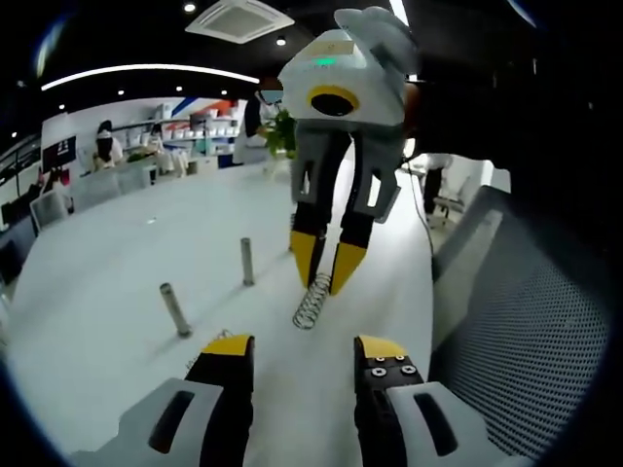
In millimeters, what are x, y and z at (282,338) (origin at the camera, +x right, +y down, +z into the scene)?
(-24, 90, 174)

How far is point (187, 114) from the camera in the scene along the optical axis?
333.7 cm

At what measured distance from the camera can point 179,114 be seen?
126.03 inches

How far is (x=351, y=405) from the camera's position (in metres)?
0.12

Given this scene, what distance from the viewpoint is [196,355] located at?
14.0cm

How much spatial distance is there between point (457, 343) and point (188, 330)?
0.897ft

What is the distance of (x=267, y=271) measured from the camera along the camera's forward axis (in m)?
0.27

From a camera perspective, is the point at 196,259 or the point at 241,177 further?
the point at 241,177

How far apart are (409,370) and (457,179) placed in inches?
159.75

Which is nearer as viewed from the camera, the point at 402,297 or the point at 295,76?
the point at 295,76

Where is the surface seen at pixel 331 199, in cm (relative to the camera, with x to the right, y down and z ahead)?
(1.7, -3.2, 16.0)

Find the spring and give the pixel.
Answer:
[312, 302]

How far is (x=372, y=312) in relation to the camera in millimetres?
209

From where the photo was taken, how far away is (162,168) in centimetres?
209.4

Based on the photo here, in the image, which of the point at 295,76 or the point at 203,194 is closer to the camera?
the point at 295,76

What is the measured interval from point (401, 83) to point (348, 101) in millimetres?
36

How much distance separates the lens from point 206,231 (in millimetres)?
368

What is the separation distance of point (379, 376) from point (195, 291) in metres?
0.22
